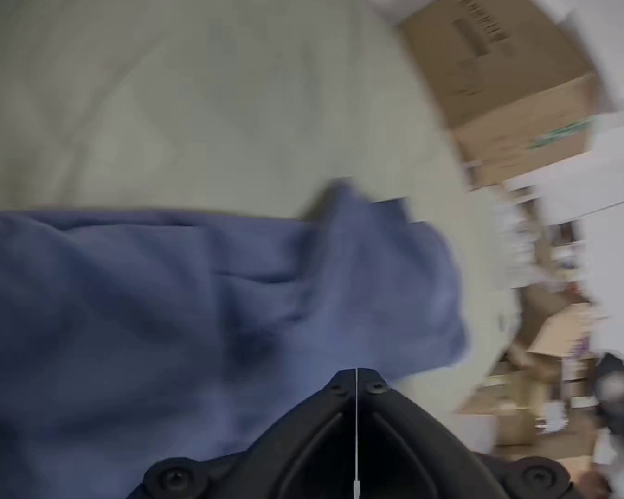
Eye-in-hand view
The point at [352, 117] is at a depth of 283 mm.
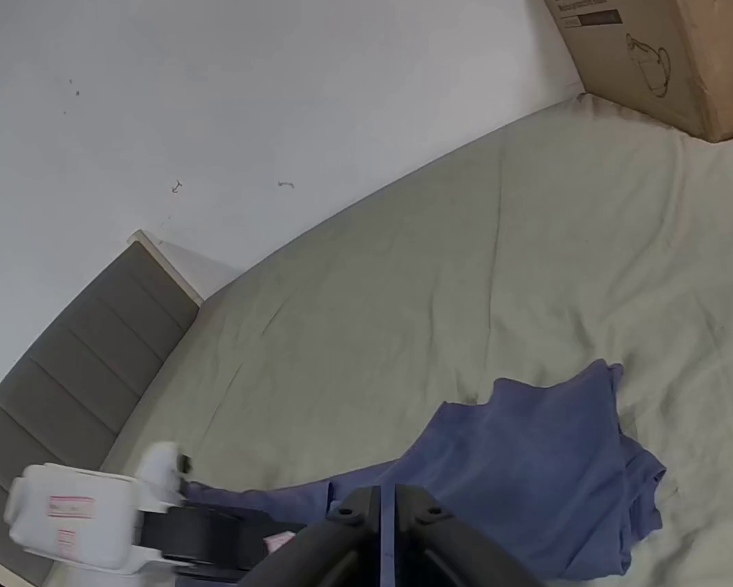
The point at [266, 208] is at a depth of 1235 mm.
